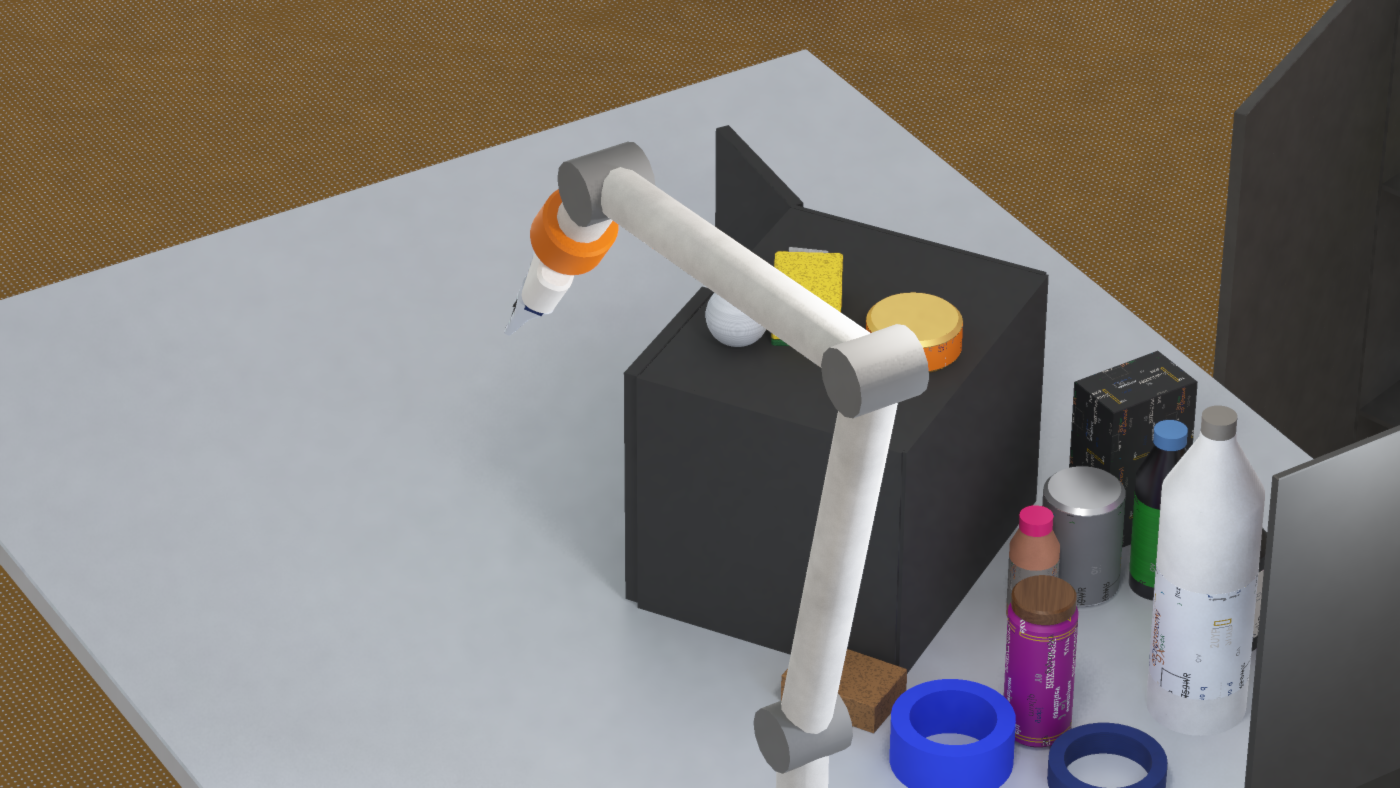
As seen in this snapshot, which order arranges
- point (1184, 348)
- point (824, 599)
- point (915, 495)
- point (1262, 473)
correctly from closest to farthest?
point (824, 599) < point (915, 495) < point (1262, 473) < point (1184, 348)

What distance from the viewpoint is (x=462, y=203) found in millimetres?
4789

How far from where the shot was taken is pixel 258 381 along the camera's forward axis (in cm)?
452.2

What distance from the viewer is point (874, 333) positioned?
3.48m

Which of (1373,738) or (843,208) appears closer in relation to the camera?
(1373,738)

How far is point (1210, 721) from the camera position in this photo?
4.07 metres

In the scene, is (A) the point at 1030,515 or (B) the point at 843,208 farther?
(B) the point at 843,208

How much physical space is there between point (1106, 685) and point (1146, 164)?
2.54m

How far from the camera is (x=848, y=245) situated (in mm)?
4259

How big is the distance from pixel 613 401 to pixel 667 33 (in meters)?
2.46

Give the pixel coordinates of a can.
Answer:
[925,322]

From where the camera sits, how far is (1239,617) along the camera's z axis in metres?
4.01

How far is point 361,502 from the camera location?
14.299ft

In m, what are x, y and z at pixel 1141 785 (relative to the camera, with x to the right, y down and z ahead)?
(0.377, 0.335, 3.983)

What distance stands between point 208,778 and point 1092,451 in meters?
0.86

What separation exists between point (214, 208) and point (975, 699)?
2660mm

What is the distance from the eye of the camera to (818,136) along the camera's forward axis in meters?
4.90

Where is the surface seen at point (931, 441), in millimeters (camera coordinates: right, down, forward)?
(201, 41, 4042)

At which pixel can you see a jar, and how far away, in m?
[1041, 658], 3.999 m
